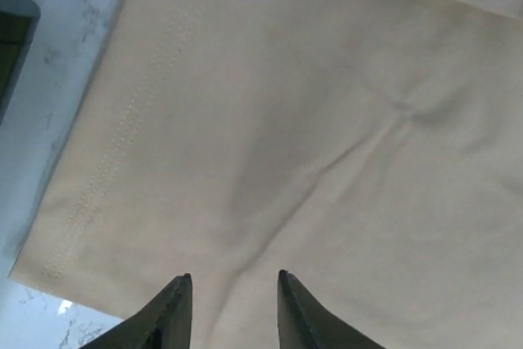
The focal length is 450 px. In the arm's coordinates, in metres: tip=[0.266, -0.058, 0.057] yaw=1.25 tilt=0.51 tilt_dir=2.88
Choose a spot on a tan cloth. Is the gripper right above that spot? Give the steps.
Tan cloth: at (335, 124)
Spot straight below the gripper: (237, 232)
Offset right in the picture ≈ 0.039 m
Offset up in the picture ≈ 0.048 m
Picture right, in the arm's axes = (cos(yaw), sin(yaw)) = (cos(1.25), sin(1.25)) = (0.315, 0.949)
Picture up, in the arm's axes = (-sin(yaw), cos(yaw)) = (-0.949, 0.315)
Move = offset right * picture right + offset up * picture up = 0.039 * (0.315, 0.949) + 0.048 * (-0.949, 0.315) = (-0.033, 0.052) m
Goal = tip + move = (0.266, -0.058) + (-0.033, 0.052) = (0.233, -0.006) m
Length of the move = sqrt((-0.033)^2 + 0.052^2) = 0.062 m
Lined up (within 0.02 m)? 0.062 >= 0.02, so no
